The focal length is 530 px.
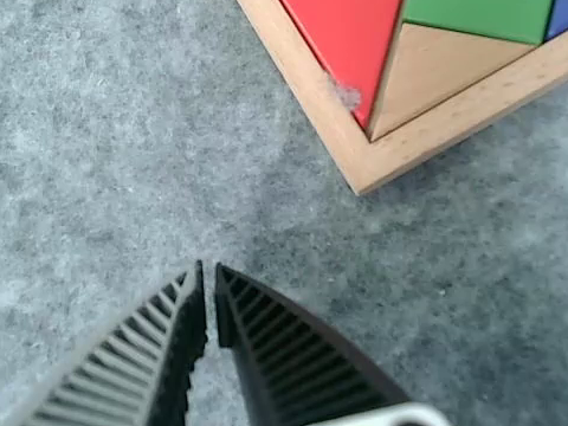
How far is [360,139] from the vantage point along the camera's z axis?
0.144 metres

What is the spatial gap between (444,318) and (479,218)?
0.028 meters

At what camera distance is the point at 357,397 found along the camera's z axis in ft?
0.283

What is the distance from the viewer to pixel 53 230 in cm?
16.5

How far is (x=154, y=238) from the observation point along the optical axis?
158 millimetres

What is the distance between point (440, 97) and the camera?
0.464 feet

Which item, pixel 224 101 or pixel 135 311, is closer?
pixel 135 311

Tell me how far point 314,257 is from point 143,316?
2.20 inches

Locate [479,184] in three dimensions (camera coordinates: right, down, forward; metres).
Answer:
(0.052, -0.008, 0.144)

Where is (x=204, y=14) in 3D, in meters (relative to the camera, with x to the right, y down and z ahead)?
(-0.026, -0.064, 0.169)

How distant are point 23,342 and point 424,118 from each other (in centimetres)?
13.3

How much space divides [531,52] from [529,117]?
1.7cm

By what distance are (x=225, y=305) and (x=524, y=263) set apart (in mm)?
77

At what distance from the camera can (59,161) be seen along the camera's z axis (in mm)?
169

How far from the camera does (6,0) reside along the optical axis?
0.185 m

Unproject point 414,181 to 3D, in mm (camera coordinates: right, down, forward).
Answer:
(36, -9, 147)

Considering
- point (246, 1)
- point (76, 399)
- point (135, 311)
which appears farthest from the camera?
point (246, 1)

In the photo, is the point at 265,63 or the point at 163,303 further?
the point at 265,63

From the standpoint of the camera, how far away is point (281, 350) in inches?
3.86

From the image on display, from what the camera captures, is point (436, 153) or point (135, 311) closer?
point (135, 311)

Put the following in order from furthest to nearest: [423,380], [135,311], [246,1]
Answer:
[246,1] → [423,380] → [135,311]

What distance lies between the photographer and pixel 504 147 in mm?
145
